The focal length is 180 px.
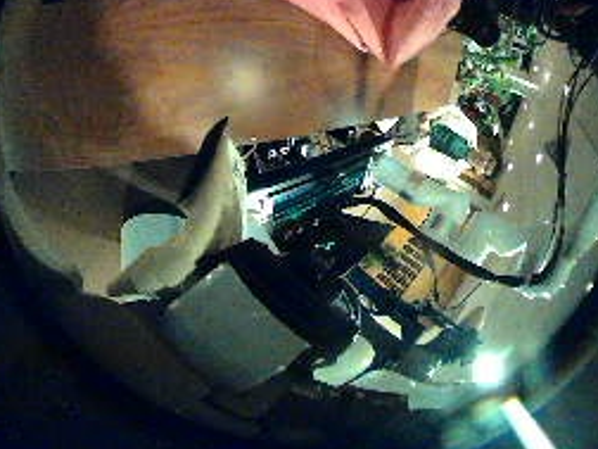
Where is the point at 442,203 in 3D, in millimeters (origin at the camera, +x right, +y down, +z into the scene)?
(385, -11, 427)

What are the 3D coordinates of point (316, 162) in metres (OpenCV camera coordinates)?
(0.040, -0.134, 0.390)

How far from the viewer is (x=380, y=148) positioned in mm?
483

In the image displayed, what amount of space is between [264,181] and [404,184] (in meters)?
0.39

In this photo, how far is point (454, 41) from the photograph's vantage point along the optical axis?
0.26 meters

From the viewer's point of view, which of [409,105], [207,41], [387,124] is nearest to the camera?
[207,41]

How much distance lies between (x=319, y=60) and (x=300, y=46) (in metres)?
0.03

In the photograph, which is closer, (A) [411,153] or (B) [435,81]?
(B) [435,81]

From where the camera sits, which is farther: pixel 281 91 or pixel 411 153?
pixel 411 153

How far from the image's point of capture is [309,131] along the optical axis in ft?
0.72

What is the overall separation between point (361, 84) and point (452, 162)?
1228mm

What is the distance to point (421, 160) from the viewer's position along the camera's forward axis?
1.06 meters

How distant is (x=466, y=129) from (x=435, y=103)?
771mm

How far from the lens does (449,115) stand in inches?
34.27

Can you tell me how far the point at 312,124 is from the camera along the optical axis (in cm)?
21.1

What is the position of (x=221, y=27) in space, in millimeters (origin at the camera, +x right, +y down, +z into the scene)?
(-70, -141, 75)

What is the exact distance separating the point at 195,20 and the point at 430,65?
561 millimetres

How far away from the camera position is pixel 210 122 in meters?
0.14

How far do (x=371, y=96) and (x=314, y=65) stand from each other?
14.6cm

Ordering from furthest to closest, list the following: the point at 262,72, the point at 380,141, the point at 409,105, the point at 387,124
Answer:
the point at 387,124 → the point at 380,141 → the point at 409,105 → the point at 262,72

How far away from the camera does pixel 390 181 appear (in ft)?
1.63

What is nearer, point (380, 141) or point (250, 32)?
point (250, 32)

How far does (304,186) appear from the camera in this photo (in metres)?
0.40
